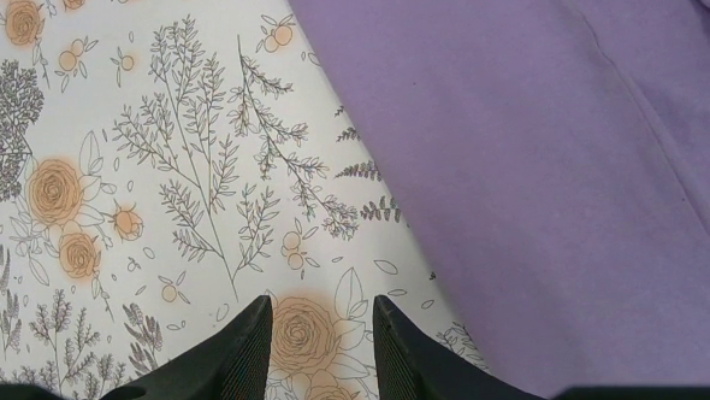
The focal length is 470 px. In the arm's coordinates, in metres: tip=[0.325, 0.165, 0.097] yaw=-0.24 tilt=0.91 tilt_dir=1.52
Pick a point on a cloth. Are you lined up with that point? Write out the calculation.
Cloth: pixel (524, 93)
Spot straight below the gripper: (366, 288)
Error right in the picture ≈ 0.072 m
Error up in the picture ≈ 0.089 m
Picture right, in the arm's axes = (cos(yaw), sin(yaw)) = (cos(-0.24), sin(-0.24)) = (0.971, -0.238)
Picture up, in the arm's axes = (-sin(yaw), cos(yaw)) = (0.238, 0.971)
Move = error right × picture right + error up × picture up = 0.072 × (0.971, -0.238) + 0.089 × (0.238, 0.971) = (0.091, 0.069) m
Goal = tip + move = (0.325, 0.165) + (0.091, 0.069) = (0.416, 0.234) m
Length of the move = √(0.091² + 0.069²) = 0.114 m
Lined up (within 0.02 m)? 0.114 ≥ 0.02, so no
